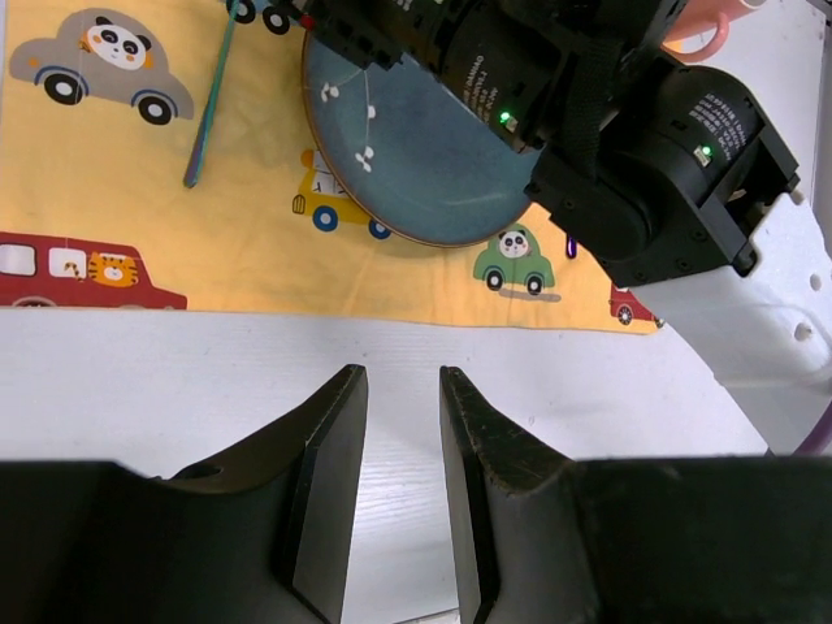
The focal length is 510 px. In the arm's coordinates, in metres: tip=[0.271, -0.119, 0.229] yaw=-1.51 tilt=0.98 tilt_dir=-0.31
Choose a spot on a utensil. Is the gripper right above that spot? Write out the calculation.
Utensil: pixel (212, 99)
Spot straight below the gripper: (257, 342)
Offset right in the picture ~ -0.029 m
Offset up in the picture ~ 0.155 m
Picture right, in the arm's axes = (cos(yaw), sin(yaw)) = (cos(-1.51), sin(-1.51)) = (0.061, -0.998)
Picture up, in the arm's axes = (-sin(yaw), cos(yaw)) = (0.998, 0.061)
Move = offset right * picture right + offset up * picture up = -0.029 * (0.061, -0.998) + 0.155 * (0.998, 0.061) = (0.153, 0.038) m
New position = tip + move = (0.271, -0.119) + (0.153, 0.038) = (0.424, -0.081) m
Length of the move = sqrt(0.153**2 + 0.038**2) = 0.158 m
Lined up (within 0.02 m)? 0.158 >= 0.02, so no
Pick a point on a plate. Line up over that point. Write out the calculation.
Plate: pixel (416, 169)
Spot straight below the gripper: (257, 342)
Offset right in the picture ~ 0.114 m
Offset up in the picture ~ 0.128 m
Picture right, in the arm's axes = (cos(yaw), sin(yaw)) = (cos(-1.51), sin(-1.51)) = (0.061, -0.998)
Picture up, in the arm's axes = (-sin(yaw), cos(yaw)) = (0.998, 0.061)
Move = offset right * picture right + offset up * picture up = 0.114 * (0.061, -0.998) + 0.128 * (0.998, 0.061) = (0.135, -0.106) m
New position = tip + move = (0.271, -0.119) + (0.135, -0.106) = (0.406, -0.225) m
Length of the move = sqrt(0.135**2 + (-0.106)**2) = 0.172 m
Lined up before moving (within 0.02 m)? 0.172 >= 0.02, so no
